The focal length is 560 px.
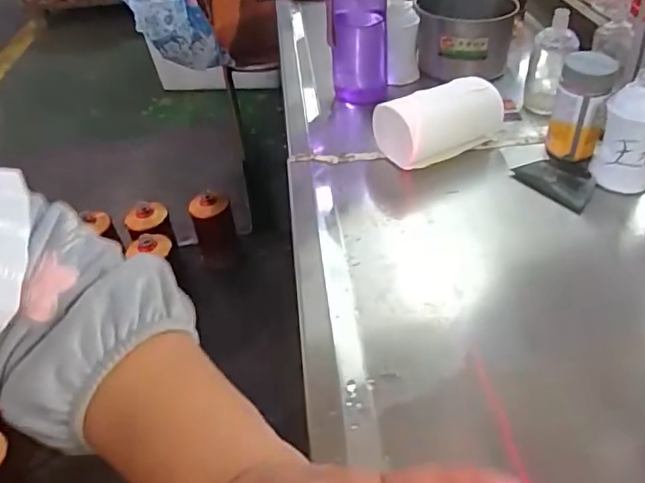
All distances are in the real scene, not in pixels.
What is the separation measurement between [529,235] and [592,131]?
5.06 inches

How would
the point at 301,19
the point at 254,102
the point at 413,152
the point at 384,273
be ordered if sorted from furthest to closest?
the point at 254,102 → the point at 301,19 → the point at 413,152 → the point at 384,273

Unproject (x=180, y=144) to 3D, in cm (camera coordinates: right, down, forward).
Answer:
(-42.2, -29.7, 169.4)

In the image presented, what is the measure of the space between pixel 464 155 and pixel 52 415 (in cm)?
45.3

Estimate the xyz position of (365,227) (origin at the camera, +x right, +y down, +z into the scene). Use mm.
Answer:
(41, -15, 522)

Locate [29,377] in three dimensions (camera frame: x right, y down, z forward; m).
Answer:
(-0.136, 0.061, 0.286)

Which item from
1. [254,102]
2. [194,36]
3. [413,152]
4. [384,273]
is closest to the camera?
[384,273]

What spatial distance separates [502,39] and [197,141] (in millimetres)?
1180

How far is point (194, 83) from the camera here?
225.1 cm

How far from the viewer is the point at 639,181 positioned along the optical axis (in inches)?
21.19

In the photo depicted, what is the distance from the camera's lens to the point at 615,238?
56.4 centimetres

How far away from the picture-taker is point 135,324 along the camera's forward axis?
11.99 inches

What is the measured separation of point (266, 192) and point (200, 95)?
2.521 feet

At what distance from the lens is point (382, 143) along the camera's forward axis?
0.587 metres

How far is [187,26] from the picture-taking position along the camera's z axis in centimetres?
131.1

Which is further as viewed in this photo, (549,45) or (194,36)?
(194,36)

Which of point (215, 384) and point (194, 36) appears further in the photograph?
point (194, 36)

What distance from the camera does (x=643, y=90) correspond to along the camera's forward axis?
0.487 m

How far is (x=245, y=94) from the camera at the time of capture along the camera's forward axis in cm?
221.0

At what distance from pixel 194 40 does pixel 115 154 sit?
1.791 feet

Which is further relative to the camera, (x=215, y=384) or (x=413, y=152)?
(x=413, y=152)

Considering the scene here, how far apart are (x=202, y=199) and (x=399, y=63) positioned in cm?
63.3

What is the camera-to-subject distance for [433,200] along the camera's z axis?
23.72 inches
